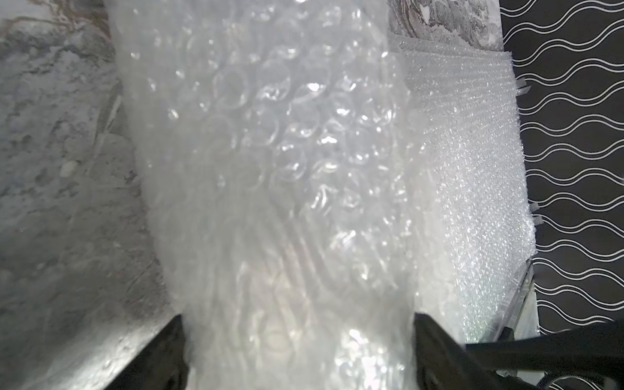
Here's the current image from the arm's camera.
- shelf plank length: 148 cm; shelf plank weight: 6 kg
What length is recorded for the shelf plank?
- The shelf plank is recorded as 148 cm long.
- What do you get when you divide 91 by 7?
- Thirteen
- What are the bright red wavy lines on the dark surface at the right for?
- Those wavy lines are white, not red.
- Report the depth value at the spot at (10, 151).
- Approximately 86mm
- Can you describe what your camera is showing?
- A piece of clear bubble wrap is close up between dark gripper fingers, with more translucent packing material behind it, a grey marbled surface on the left and a dark wavy-lined surface on the right.
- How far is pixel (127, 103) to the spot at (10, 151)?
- Approximately 36mm
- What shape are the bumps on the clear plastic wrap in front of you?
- The bumps are round.
